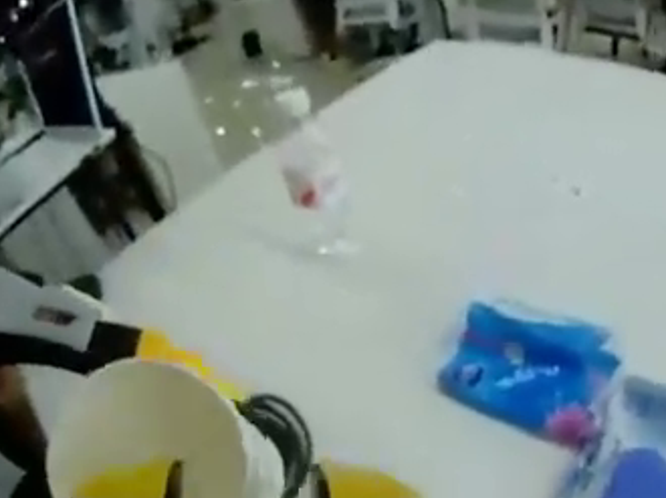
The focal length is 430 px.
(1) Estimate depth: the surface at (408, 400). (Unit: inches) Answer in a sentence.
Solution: From the viewpoint of this photo, the surface at (408, 400) is 12.3 in away.
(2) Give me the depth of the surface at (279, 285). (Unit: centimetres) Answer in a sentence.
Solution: From where the picture was taken, the surface at (279, 285) is about 44.7 cm away.
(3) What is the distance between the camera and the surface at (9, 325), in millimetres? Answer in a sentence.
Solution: The surface at (9, 325) appears at a camera distance of 140 mm.
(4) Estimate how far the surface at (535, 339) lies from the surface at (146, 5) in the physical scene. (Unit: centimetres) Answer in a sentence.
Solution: The distance of the surface at (146, 5) from the surface at (535, 339) is about 516.3 cm.
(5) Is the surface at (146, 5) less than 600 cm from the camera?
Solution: yes
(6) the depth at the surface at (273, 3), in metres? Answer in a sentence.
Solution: Along the camera's viewing axis, the surface at (273, 3) is 4.091 m out.
